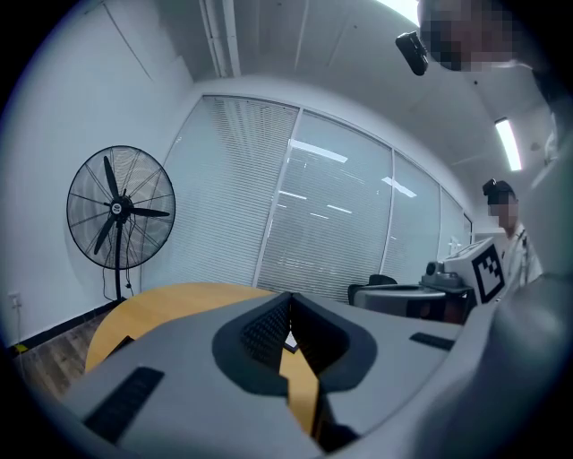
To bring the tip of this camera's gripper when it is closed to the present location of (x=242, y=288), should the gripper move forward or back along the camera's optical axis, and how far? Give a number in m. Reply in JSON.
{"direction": "forward", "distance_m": 0.725}

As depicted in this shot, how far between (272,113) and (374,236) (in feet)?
4.887

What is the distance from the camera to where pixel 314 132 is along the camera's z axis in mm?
1081

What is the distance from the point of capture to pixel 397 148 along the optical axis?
1200 millimetres

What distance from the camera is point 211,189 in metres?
0.960

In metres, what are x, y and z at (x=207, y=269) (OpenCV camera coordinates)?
(-0.632, 0.314, 0.931)

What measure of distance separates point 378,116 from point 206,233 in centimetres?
226.5

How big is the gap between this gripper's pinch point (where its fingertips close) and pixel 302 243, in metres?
0.920

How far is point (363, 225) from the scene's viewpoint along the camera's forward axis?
1093 mm

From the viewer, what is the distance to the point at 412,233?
3.850 ft

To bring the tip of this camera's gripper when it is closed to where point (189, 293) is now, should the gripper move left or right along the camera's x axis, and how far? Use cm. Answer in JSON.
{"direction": "left", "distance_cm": 51.1}

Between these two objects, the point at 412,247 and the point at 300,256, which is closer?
the point at 300,256

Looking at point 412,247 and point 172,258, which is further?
point 412,247

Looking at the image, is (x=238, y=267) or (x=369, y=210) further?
(x=369, y=210)

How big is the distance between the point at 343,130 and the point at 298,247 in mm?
1224

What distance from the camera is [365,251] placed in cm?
108.5

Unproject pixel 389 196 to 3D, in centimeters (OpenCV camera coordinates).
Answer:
(100.3, -31.9, 114.5)

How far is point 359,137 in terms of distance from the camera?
44.84 inches

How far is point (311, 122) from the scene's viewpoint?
1083 mm

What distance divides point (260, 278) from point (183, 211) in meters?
0.812

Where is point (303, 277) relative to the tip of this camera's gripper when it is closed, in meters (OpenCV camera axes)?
(0.108, 0.326, 0.904)

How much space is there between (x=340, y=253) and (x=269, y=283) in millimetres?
612

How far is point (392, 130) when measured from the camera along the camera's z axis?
1210 millimetres

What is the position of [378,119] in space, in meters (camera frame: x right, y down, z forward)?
(1.080, -1.323, 1.191)

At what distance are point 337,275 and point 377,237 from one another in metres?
0.518
